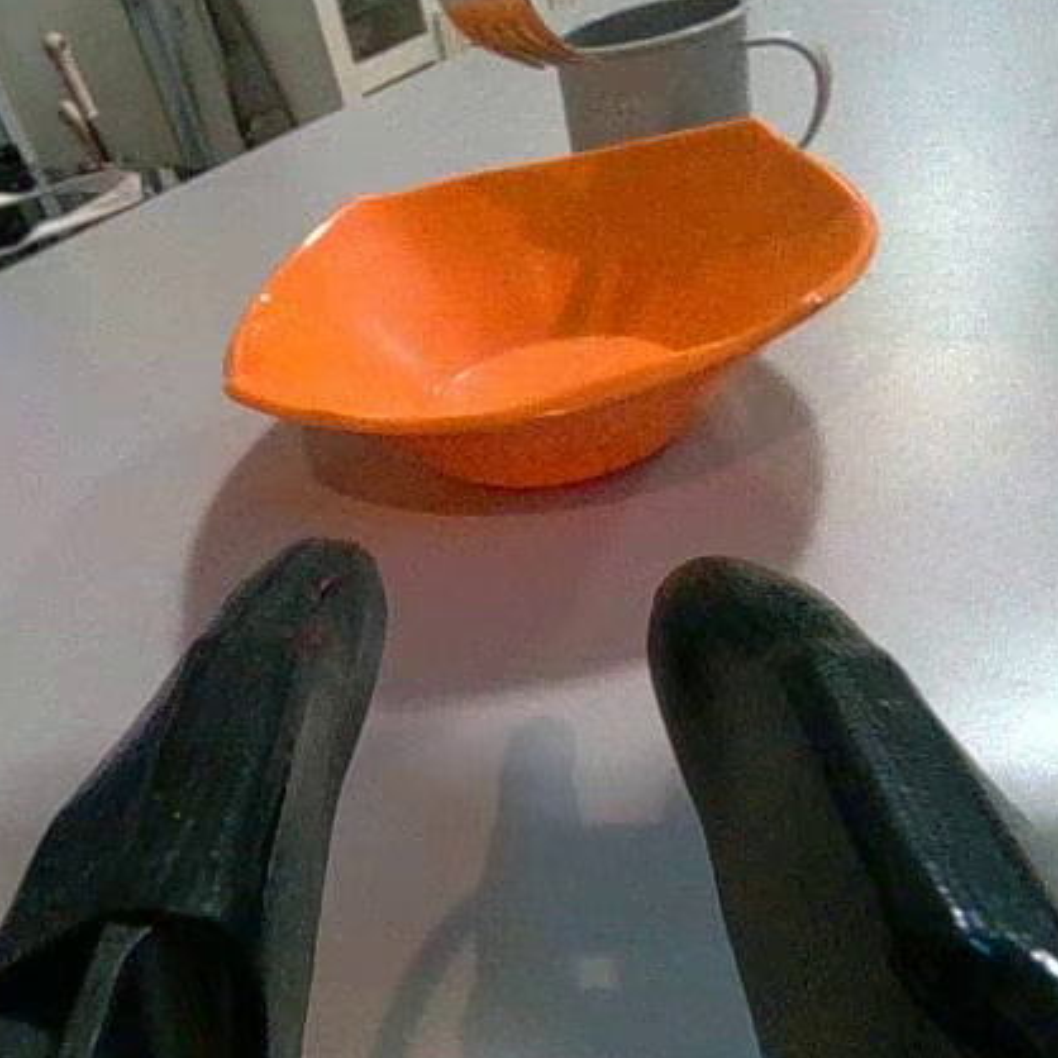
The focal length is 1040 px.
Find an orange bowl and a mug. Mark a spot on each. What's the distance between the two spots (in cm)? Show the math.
Orange bowl: pixel (553, 292), depth ≈ 37.2 cm
Mug: pixel (677, 62), depth ≈ 40.1 cm
Offset across the image ≈ 11.0 cm
Depth offset = 40.1 − 37.2 = 2.9 cm
Distance = √(offset across the image² + depth offset²) = √(11.0² + 2.9²) = 11.4 cm
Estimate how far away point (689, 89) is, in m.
0.408
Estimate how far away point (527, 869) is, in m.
0.197
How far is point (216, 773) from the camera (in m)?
0.065
